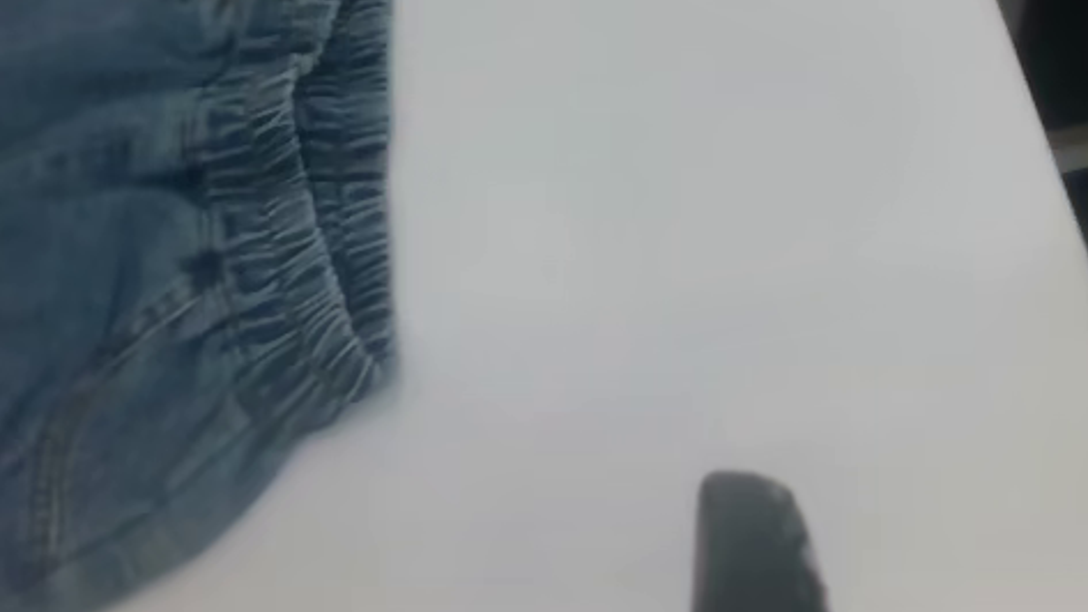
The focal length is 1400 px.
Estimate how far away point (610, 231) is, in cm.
50.2
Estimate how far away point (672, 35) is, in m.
0.552
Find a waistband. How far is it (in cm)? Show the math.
Pixel: (316, 185)
Endpoints: (196, 158), (385, 158)
Span in pixels = 385 - 196 = 189 px
Physical span ≈ 7.2 cm
Depth = focal length * physical span / span in pixels = 1400 * 7.2 / 189 = 53.3 cm
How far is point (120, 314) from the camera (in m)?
0.499
